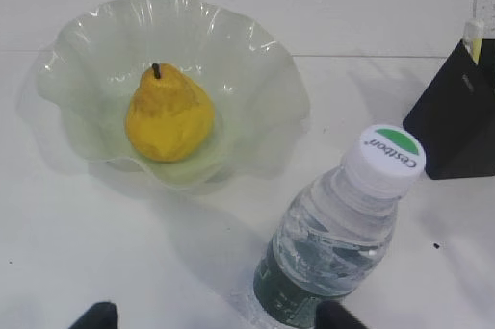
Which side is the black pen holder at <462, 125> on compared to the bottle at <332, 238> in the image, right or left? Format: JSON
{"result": "right"}

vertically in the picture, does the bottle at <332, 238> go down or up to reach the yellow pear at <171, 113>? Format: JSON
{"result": "up"}

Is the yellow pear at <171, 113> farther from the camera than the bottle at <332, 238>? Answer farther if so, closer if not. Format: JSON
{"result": "farther"}

